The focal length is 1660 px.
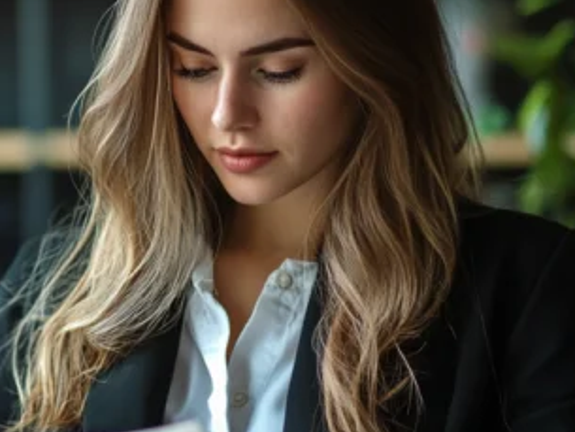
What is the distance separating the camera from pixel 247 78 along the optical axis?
152cm

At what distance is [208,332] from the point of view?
1.63 m

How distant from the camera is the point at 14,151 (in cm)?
306

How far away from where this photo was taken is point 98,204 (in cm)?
172

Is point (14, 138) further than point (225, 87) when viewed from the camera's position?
Yes

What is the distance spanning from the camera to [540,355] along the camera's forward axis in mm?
1484

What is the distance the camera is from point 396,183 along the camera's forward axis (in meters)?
1.57

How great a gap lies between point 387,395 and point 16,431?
39 centimetres

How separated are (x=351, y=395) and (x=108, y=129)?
0.37m

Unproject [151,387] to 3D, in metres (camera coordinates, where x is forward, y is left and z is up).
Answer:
(1.59, 0.13, -0.16)

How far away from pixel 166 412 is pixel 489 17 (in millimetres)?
1711

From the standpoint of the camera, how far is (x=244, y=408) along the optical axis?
1.59 m

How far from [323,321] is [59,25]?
1.97m

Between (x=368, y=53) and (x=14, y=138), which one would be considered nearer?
(x=368, y=53)

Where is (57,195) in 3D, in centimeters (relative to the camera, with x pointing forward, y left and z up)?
(336, 47, 4)

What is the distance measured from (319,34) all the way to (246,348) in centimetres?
32

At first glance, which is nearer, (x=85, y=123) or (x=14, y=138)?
(x=85, y=123)

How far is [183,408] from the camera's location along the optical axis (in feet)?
5.32

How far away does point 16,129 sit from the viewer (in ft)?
11.1

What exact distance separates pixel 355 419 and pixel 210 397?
0.19 meters

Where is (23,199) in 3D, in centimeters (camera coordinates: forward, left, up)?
(338, 54, 4)
